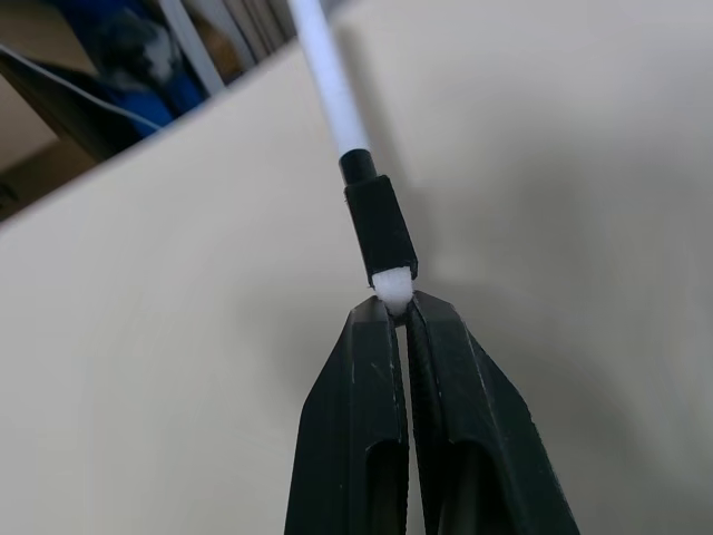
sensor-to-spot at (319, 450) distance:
62 millimetres
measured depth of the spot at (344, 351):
74 millimetres
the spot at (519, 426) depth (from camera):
62 millimetres
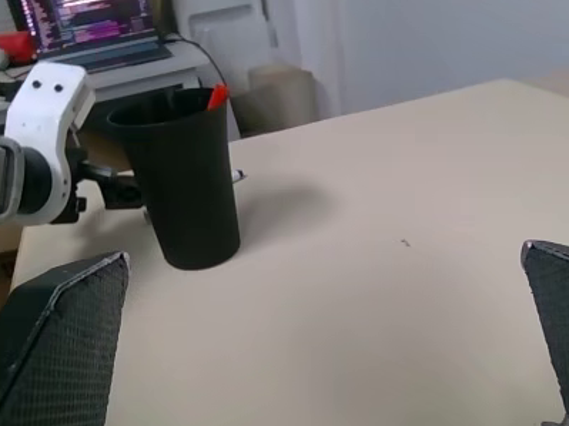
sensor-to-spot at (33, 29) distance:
1522 millimetres
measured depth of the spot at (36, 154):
393 millimetres
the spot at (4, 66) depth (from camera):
1647 millimetres
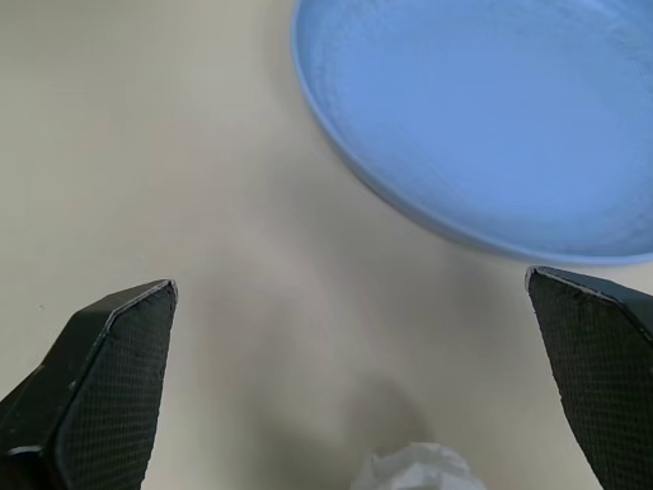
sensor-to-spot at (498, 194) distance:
204 millimetres
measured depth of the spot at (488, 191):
204 millimetres
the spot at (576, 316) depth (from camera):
87 millimetres
